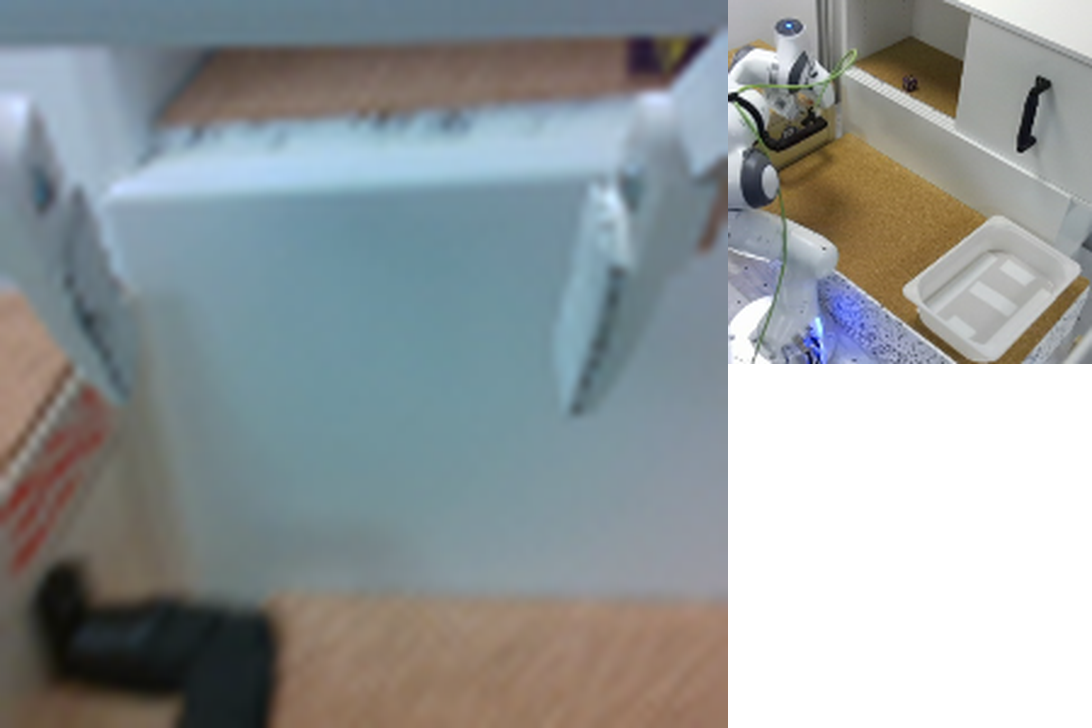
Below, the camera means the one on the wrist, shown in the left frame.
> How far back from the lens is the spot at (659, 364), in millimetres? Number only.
431
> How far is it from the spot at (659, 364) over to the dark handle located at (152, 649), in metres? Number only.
0.248
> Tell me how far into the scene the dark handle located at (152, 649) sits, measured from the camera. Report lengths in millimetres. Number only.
319
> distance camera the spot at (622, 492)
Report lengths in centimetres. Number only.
47.7
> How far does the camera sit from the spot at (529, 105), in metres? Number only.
0.410
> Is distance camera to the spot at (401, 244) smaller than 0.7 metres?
Yes
